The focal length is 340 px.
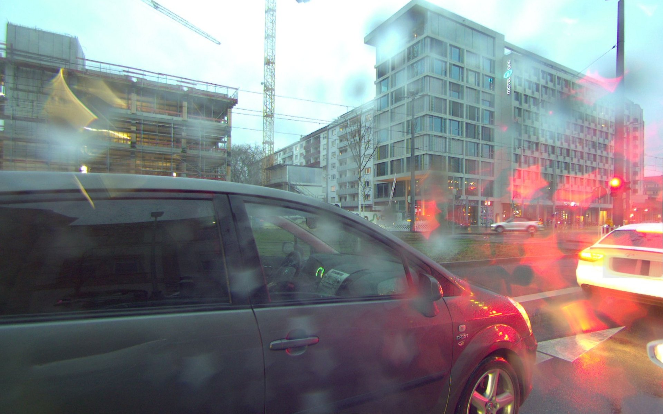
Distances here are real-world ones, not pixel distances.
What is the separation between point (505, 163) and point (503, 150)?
7.24 feet

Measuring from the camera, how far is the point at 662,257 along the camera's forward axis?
485 centimetres

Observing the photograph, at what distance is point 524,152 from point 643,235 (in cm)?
6917

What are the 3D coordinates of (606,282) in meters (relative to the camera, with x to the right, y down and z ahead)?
(4.22, 1.08, 5.26)

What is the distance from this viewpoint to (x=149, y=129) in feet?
147

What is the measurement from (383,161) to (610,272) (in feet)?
196

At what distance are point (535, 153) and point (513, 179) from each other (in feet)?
29.4

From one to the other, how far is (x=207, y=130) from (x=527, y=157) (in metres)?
58.1

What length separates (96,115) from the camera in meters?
39.1

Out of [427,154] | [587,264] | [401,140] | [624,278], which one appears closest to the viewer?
[624,278]

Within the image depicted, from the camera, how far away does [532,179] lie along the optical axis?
66468 millimetres

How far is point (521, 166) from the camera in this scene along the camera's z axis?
64727 millimetres

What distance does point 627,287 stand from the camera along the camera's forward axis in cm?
505

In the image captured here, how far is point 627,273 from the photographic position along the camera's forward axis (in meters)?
5.13

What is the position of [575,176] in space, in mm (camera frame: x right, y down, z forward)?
(53568, -7039, 75335)

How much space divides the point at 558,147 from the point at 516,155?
15.7 meters

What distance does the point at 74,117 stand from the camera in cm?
3640

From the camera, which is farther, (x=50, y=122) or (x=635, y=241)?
(x=50, y=122)

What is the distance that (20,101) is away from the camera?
112 ft

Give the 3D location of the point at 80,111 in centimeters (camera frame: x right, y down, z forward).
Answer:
(-2605, -968, 3500)

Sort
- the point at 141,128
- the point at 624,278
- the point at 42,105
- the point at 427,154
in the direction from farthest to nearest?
the point at 427,154 > the point at 141,128 > the point at 42,105 > the point at 624,278

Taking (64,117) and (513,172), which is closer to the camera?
(64,117)

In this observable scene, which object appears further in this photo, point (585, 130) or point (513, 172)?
point (585, 130)
